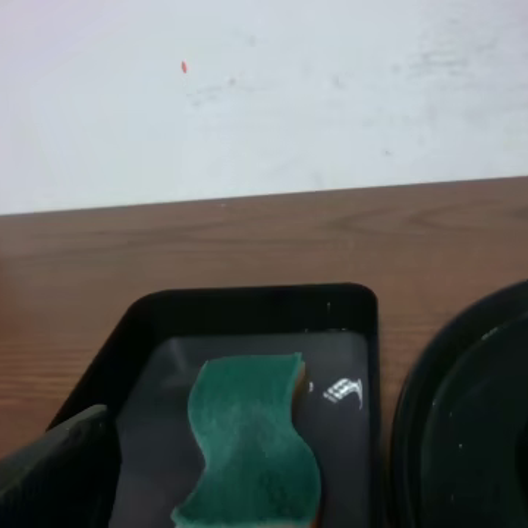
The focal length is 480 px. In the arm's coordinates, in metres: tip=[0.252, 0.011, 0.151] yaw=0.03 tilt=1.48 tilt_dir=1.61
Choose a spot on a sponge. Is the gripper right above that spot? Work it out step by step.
Sponge: at (250, 431)
Where the gripper would land: below the picture
Gap right in the picture ≈ -0.049 m
Gap up in the picture ≈ 0.113 m
Picture right, in the arm's axes = (cos(yaw), sin(yaw)) = (cos(0.03), sin(0.03)) = (1.000, 0.030)
Picture up, in the arm's axes = (-sin(yaw), cos(yaw)) = (-0.030, 1.000)
Move = gap right × picture right + gap up × picture up = -0.049 × (1.000, 0.030) + 0.113 × (-0.030, 1.000) = (-0.052, 0.112) m
Target = tip + move = (0.252, 0.011) + (-0.052, 0.112) = (0.200, 0.123) m
Length of the move = √((-0.052)² + 0.112²) = 0.123 m
Lined up (within 0.02 m)? 0.123 ≥ 0.02, so no
